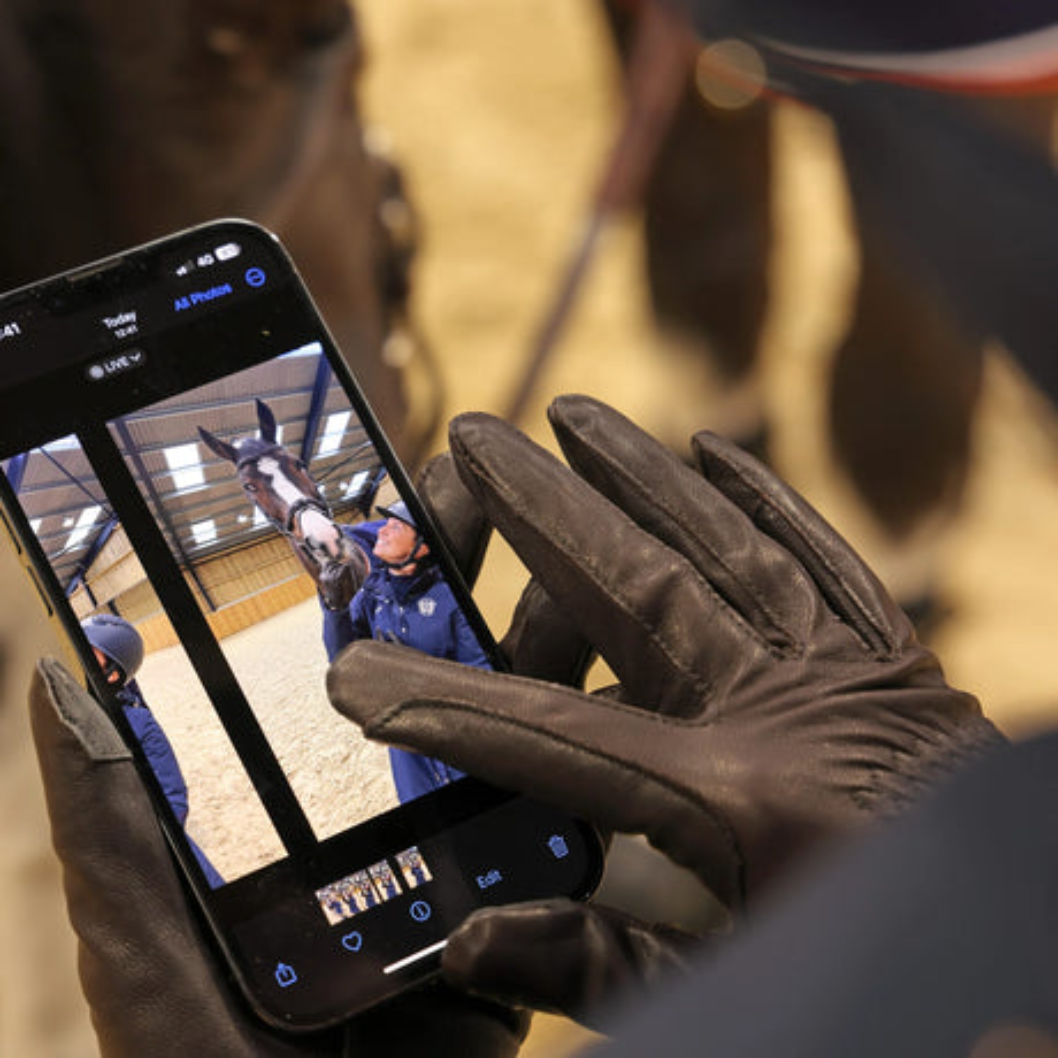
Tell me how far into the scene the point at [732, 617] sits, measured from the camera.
I'd say 46.3 cm.
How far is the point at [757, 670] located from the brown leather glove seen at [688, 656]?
Straight line: 1.9 cm.
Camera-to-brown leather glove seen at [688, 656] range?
Somewhere near 45.9 cm.
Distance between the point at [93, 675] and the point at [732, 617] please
approx 18.5 cm
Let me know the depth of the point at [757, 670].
Depth: 45.6 cm.
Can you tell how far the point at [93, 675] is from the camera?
Approximately 47.3 cm.
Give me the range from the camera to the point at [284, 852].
Looks like 47.0 cm.
